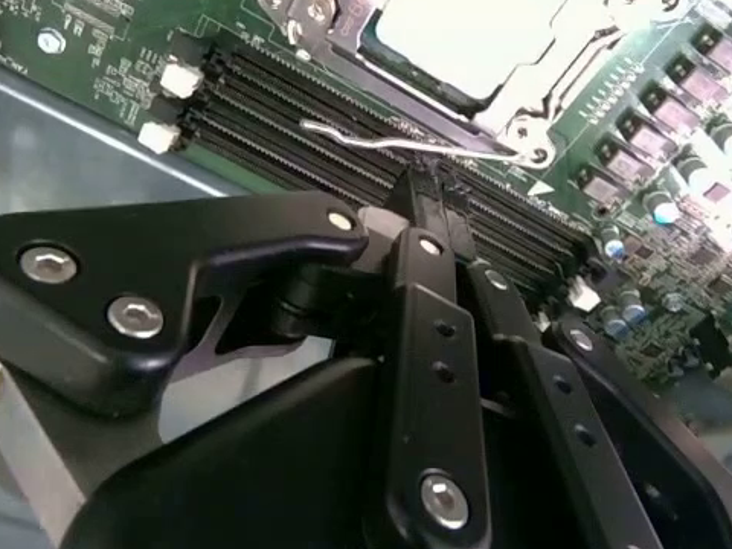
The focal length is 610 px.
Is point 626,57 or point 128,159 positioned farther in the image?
point 128,159

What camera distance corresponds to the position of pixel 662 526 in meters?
0.091

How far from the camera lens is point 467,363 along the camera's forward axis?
0.087 meters

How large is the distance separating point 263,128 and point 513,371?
0.407 feet

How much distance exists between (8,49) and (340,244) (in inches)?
5.64

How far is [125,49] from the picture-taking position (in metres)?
0.179

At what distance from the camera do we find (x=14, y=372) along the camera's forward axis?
7.1 centimetres

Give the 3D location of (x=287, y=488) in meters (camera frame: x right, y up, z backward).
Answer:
(-0.008, -0.023, -0.065)

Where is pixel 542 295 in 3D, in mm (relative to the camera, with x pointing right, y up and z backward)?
(64, -7, -220)

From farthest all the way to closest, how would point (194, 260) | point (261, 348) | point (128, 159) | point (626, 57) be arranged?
1. point (128, 159)
2. point (626, 57)
3. point (261, 348)
4. point (194, 260)

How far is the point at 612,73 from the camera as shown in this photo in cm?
17.3

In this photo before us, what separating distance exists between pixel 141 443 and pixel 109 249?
2.5cm

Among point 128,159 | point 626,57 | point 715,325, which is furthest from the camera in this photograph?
point 715,325

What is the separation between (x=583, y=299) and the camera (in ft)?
0.667

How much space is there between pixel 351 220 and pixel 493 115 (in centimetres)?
8.3

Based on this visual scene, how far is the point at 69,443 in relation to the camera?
6.7 centimetres

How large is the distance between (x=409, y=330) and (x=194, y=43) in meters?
0.113

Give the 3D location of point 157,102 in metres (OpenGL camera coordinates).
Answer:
(-0.059, 0.049, -0.170)

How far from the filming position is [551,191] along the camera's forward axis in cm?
20.0

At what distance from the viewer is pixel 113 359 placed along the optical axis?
0.219 feet

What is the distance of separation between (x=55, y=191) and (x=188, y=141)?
4.5 cm

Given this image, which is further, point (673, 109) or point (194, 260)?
point (673, 109)

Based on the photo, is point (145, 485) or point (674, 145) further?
point (674, 145)
